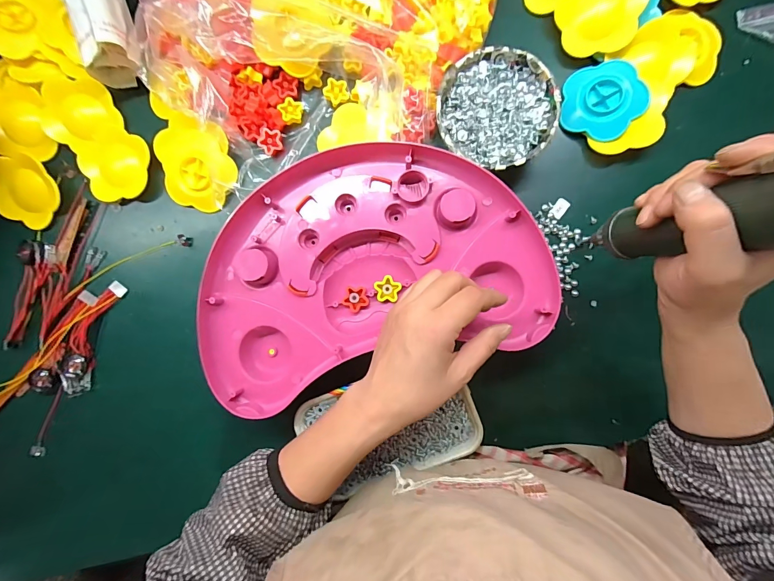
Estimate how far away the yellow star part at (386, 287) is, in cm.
35.5
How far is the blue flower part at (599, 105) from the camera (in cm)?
36.0
